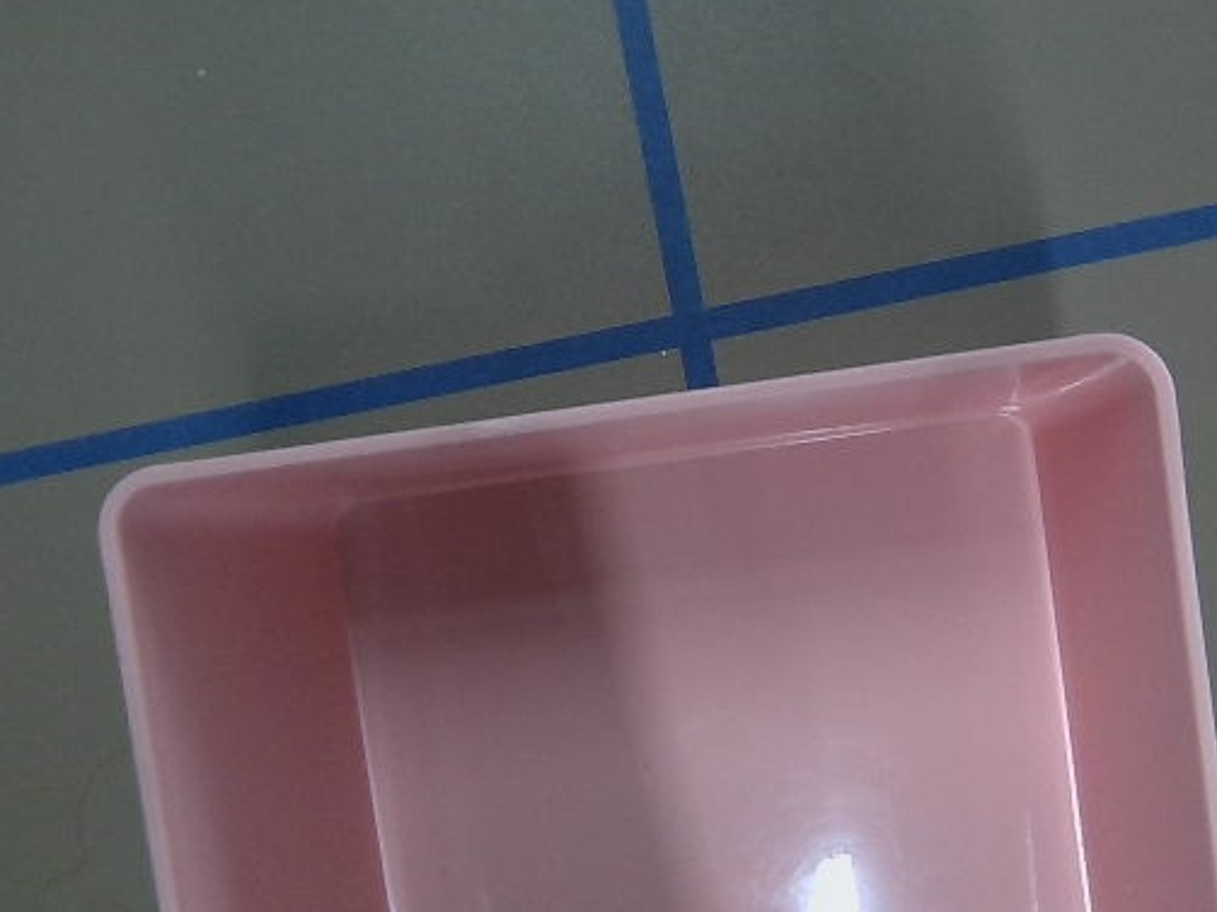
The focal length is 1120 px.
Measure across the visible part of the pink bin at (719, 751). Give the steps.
Actual size ≈ 24.3 cm
Opposite edges: (154, 844), (1208, 719)
Size in the image = √((1208 − 154)² + (844 − 719)²) = 1061 px
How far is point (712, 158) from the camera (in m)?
0.35
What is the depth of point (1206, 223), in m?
0.34
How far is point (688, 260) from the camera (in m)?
0.35
